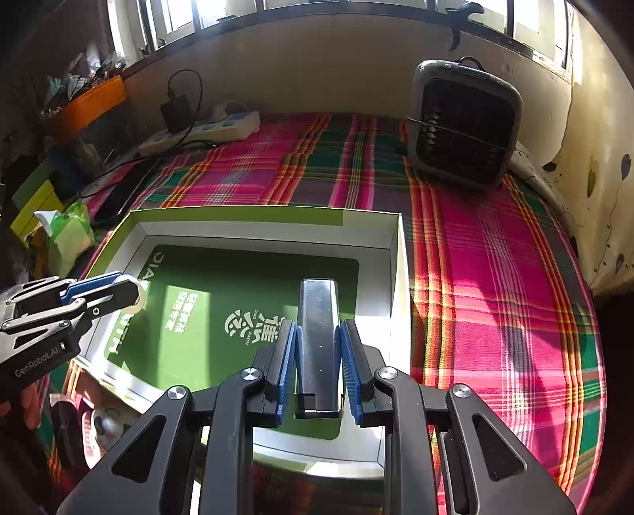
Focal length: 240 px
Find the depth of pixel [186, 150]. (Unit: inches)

approximately 13.0 inches

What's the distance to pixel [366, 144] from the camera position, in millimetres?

approximately 285 millimetres

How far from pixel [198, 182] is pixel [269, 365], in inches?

approximately 10.0 inches

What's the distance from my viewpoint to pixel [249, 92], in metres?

approximately 0.348 metres

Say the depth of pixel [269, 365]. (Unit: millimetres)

approximately 83 millimetres

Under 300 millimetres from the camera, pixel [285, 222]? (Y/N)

Y

